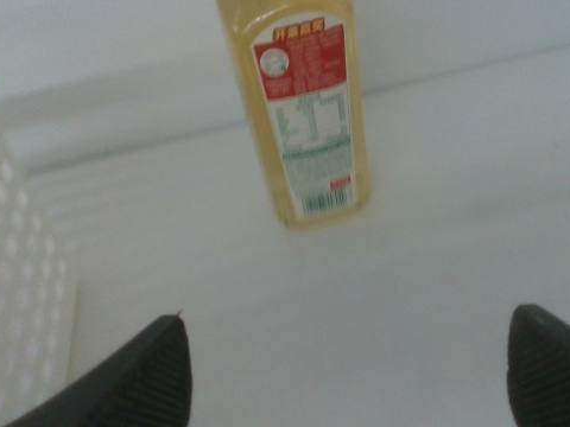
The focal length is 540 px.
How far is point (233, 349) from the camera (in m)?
0.279
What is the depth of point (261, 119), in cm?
26.6
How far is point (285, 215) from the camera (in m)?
0.321
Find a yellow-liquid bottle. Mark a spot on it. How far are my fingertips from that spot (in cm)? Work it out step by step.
Where the fingertips would meet: at (345, 353), depth ≈ 11.9 cm
Yellow-liquid bottle: at (292, 43), depth ≈ 23.5 cm
Forward = object depth - fingertip depth = 23.5 - 11.9 = 11.6 cm
Right of the fingertips ≈ -1.9 cm
Down from the fingertips ≈ -10.6 cm
Straight-line distance = sqrt(forward^2 + right^2 + down^2) = sqrt(11.6^2 + (-1.9)^2 + (-10.6)^2) = 15.8 cm
